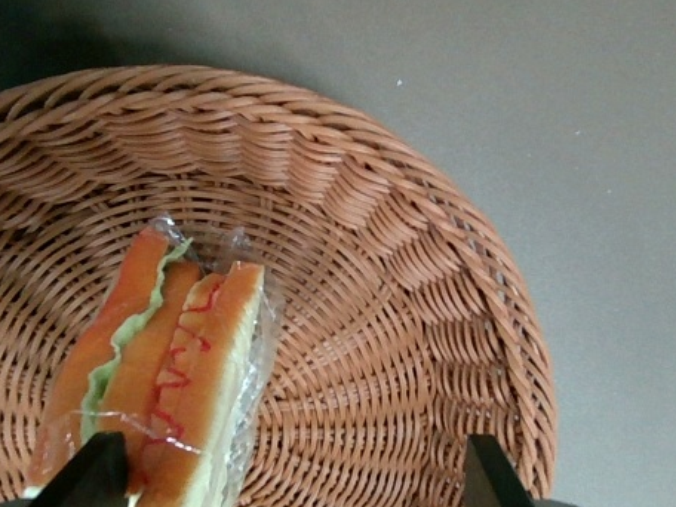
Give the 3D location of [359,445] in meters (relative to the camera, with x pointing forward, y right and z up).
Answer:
(0.260, 0.010, -0.088)

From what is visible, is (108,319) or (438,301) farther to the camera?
(438,301)

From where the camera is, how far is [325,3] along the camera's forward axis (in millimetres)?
247

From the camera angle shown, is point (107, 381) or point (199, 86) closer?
point (107, 381)

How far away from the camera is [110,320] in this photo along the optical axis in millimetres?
183

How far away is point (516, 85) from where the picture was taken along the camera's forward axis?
0.262m

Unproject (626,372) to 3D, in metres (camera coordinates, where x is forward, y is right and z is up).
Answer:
(0.291, 0.148, -0.061)

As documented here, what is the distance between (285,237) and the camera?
24.6 centimetres

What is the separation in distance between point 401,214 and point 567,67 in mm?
116

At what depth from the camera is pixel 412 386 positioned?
260mm

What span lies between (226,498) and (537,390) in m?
0.124

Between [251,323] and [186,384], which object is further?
[251,323]

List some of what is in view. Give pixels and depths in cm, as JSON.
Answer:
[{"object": "basket", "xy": [430, 285], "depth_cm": 24.2}]

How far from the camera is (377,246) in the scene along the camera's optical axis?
0.246 meters

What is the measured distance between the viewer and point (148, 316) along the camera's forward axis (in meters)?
0.186

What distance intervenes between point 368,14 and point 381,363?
0.504ft

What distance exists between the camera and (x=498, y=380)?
0.231 metres

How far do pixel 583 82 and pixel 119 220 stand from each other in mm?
215
